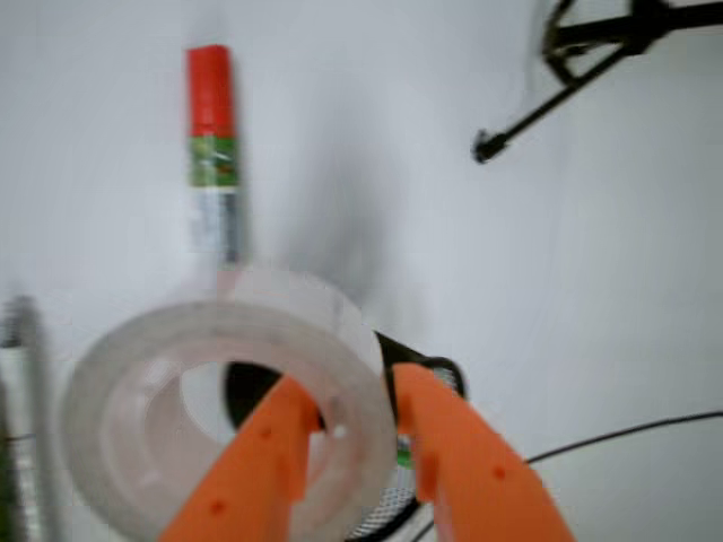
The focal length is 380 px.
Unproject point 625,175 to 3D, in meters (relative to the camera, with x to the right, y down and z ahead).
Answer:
(0.290, -0.118, 0.446)

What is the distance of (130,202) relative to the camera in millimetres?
161

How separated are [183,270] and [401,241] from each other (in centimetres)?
15.5

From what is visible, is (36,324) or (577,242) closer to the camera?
(36,324)

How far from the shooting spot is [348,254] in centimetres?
25.3

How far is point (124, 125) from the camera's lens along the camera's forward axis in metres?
0.154

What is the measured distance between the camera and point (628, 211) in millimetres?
460

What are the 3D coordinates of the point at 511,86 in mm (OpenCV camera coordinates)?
(119, -166, 335)

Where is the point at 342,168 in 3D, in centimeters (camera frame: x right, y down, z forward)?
(-1.9, -6.6, 23.3)

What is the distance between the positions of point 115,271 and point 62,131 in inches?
2.21

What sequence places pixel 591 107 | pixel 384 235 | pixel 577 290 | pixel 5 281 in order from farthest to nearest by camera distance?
pixel 577 290 → pixel 591 107 → pixel 384 235 → pixel 5 281

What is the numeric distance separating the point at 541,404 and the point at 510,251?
33.7 centimetres

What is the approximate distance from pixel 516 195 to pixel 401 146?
0.599ft

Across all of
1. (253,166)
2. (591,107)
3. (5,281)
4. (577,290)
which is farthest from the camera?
(577,290)

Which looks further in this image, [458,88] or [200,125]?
[458,88]

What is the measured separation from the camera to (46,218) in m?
0.143

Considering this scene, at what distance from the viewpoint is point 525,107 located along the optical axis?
0.360m

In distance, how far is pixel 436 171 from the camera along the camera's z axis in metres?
0.295

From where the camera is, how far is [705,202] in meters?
0.418

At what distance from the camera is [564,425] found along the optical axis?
64.5cm

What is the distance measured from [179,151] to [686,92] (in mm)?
480

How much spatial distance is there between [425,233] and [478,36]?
0.151 m

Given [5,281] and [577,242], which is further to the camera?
[577,242]
